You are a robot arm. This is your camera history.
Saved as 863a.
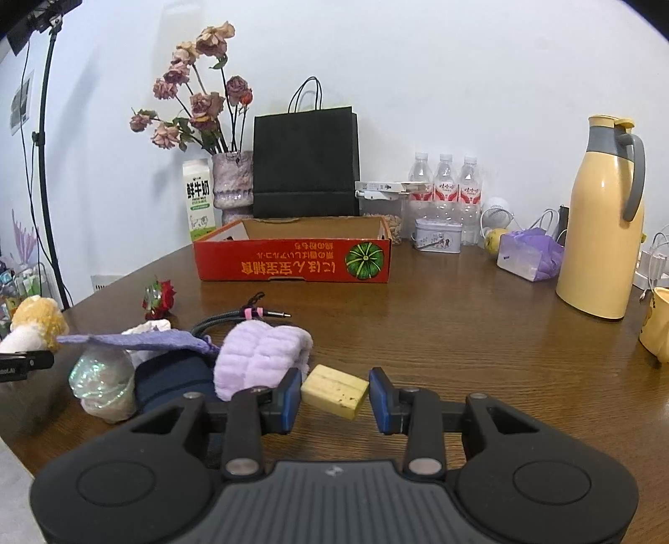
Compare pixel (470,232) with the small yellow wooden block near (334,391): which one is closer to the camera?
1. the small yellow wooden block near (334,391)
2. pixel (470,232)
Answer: 1
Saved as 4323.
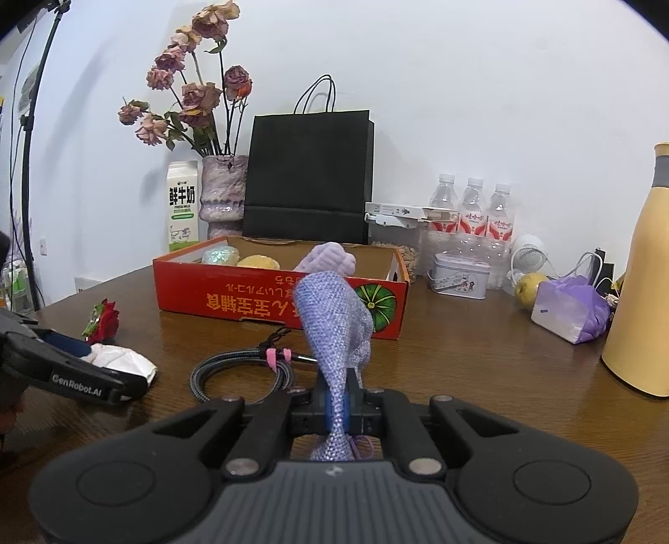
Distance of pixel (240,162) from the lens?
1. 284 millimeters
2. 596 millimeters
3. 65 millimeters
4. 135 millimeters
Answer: 2
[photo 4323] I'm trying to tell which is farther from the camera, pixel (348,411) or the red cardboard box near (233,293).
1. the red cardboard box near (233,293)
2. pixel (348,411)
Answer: 1
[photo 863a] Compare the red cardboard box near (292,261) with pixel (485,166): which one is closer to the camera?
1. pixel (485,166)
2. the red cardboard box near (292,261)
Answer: 2
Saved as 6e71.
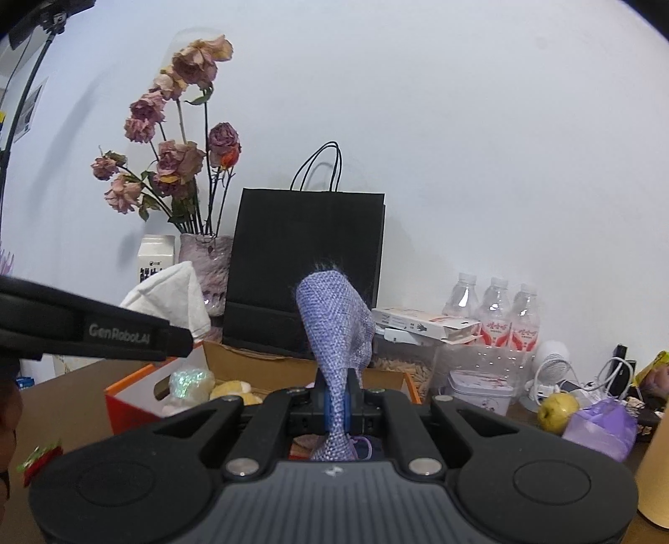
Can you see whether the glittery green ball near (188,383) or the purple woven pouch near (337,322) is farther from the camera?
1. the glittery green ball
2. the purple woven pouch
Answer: 1
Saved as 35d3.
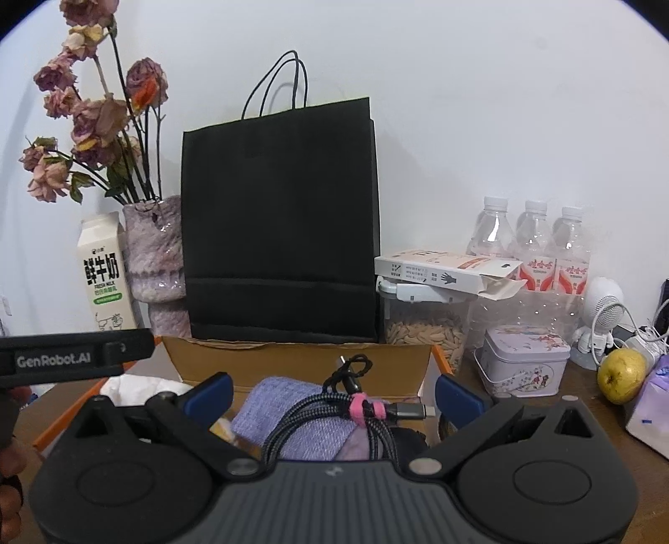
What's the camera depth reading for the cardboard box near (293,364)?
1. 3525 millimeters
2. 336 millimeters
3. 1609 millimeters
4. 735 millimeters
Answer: 2
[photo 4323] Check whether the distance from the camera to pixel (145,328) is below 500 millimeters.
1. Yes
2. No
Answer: 1
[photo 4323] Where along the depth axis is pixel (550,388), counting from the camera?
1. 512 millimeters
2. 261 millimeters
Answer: 2
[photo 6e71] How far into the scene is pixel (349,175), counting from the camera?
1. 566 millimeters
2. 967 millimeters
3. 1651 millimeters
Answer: 1
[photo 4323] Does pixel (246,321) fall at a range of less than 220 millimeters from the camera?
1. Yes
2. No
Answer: 2
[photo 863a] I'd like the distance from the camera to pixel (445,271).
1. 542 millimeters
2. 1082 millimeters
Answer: 1
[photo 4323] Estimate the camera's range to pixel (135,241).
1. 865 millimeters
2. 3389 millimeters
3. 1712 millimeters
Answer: 1
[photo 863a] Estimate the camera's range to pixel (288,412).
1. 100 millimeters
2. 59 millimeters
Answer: 1
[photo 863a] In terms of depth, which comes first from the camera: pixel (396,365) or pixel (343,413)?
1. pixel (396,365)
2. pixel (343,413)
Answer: 2
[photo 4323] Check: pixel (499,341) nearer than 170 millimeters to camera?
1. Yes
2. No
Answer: 2
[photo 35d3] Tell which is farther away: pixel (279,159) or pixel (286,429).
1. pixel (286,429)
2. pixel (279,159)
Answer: 2
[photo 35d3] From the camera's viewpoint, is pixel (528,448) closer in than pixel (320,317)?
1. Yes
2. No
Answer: 1
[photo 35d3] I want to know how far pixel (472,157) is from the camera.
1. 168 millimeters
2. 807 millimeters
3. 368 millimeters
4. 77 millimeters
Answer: 3
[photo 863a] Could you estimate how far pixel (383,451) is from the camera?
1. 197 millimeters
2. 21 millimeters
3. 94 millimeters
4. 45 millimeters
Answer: 1
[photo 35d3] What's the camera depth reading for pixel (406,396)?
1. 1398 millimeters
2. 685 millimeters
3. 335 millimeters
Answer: 3
